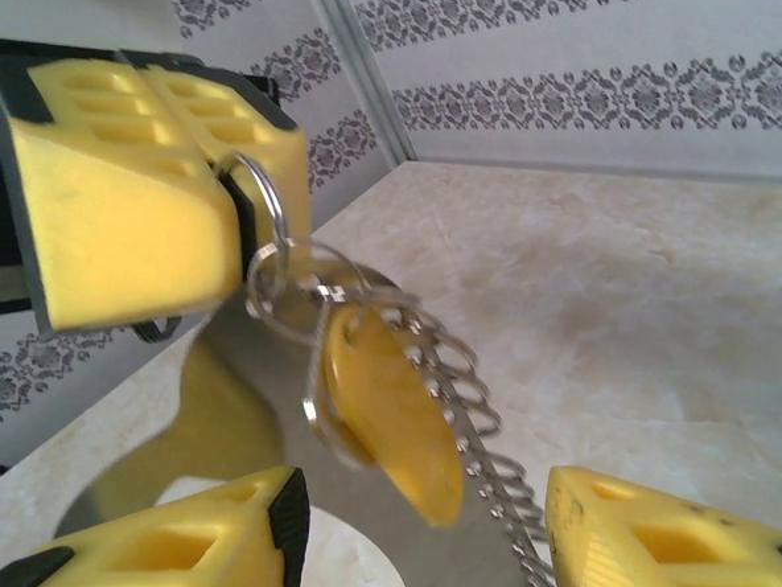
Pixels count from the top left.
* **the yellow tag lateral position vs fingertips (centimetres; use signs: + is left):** 0.8
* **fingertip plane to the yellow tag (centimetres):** 0.8
